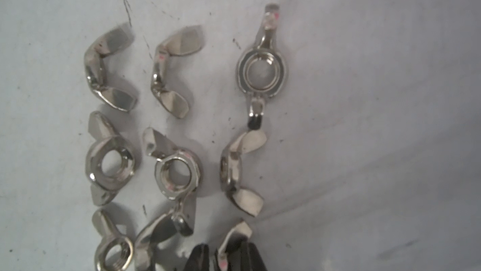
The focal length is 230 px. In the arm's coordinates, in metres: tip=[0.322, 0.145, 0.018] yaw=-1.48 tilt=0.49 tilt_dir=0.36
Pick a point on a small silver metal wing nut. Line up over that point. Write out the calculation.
Small silver metal wing nut: at (223, 269)
Spot straight below the gripper: (227, 256)
Offset right in the picture: about -0.001 m
Offset up in the picture: about -0.003 m
Picture right, in the arm's axes = (cos(yaw), sin(yaw)) = (cos(-1.48), sin(-1.48)) = (0.091, -0.996)
Picture up, in the arm's axes = (-sin(yaw), cos(yaw)) = (0.996, 0.091)
Move = offset right * picture right + offset up * picture up = -0.001 * (0.091, -0.996) + (-0.003) * (0.996, 0.091) = (-0.003, 0.001) m
Target = tip + move = (0.322, 0.145) + (-0.003, 0.001) = (0.319, 0.146) m
Distance to move = sqrt((-0.003)^2 + 0.001^2) = 0.003 m
Already lined up (within 0.02 m)? 0.003 < 0.02, so yes
